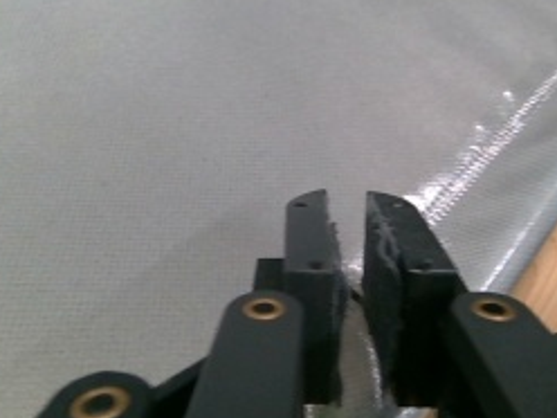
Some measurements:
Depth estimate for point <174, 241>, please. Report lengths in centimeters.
12 centimeters

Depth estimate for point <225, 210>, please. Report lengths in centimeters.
13 centimeters

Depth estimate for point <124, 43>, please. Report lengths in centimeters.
17 centimeters

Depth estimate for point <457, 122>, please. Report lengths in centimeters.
16 centimeters

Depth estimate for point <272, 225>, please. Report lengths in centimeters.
13 centimeters

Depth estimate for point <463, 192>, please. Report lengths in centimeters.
14 centimeters

